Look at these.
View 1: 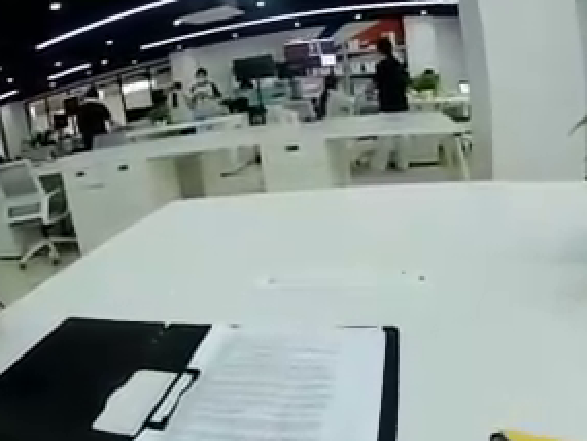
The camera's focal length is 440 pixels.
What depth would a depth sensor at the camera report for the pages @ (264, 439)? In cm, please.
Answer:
33 cm.
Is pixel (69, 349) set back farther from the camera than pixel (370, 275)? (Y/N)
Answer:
N.
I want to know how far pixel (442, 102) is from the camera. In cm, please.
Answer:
469 cm.
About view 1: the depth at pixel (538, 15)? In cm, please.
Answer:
224 cm.
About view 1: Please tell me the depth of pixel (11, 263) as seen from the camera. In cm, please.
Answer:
309 cm.
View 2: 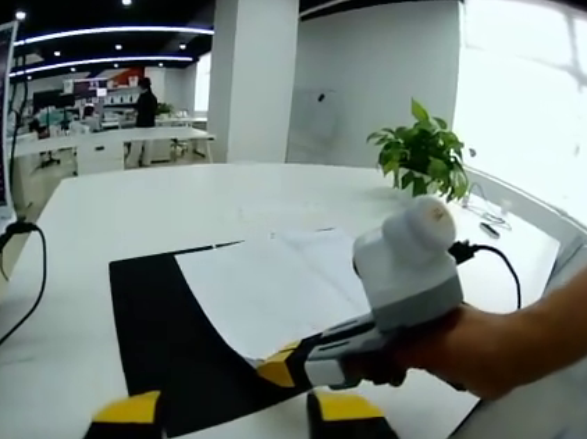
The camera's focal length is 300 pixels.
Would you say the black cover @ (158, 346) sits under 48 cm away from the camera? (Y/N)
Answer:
Y.
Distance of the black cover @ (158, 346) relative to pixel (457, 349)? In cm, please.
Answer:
28 cm.
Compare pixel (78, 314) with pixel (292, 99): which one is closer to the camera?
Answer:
Pixel (78, 314).
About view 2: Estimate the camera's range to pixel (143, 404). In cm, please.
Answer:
8 cm.
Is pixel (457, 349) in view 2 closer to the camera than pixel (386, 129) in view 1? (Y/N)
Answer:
Y.
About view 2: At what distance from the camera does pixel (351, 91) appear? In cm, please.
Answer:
320 cm.
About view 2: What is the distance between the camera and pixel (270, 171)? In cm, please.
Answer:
118 cm.
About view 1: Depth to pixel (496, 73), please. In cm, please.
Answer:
242 cm.
